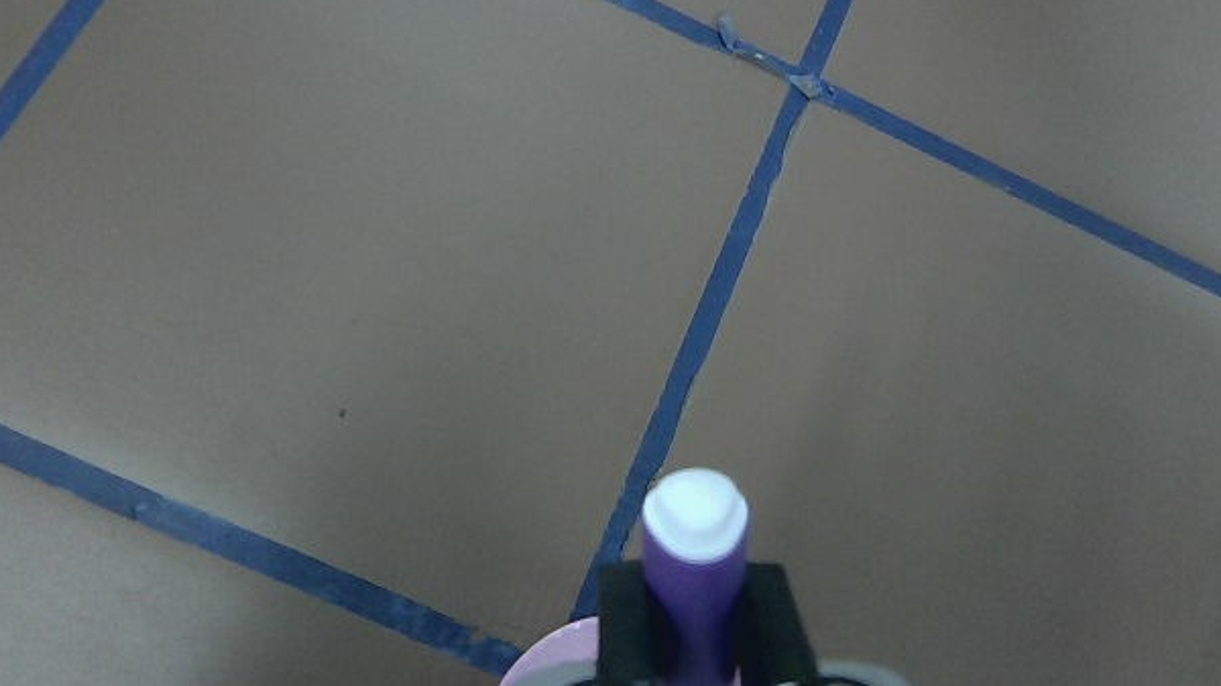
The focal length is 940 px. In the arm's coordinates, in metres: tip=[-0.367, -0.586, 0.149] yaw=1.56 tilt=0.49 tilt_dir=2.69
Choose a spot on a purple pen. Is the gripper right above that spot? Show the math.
Purple pen: at (688, 609)
Spot straight below the gripper: (691, 623)
Gap right in the picture ~ -0.003 m
Gap up in the picture ~ 0.003 m
Picture right, in the arm's axes = (cos(yaw), sin(yaw)) = (cos(1.56), sin(1.56)) = (0.011, 1.000)
Picture up, in the arm's axes = (-sin(yaw), cos(yaw)) = (-1.000, 0.011)
Move = gap right * picture right + gap up * picture up = -0.003 * (0.011, 1.000) + 0.003 * (-1.000, 0.011) = (-0.003, -0.003) m
New position = tip + move = (-0.367, -0.586) + (-0.003, -0.003) = (-0.370, -0.589) m
Length of the move = sqrt((-0.003)**2 + (-0.003)**2) = 0.004 m
Lined up (within 0.02 m)? 0.004 < 0.02, so yes
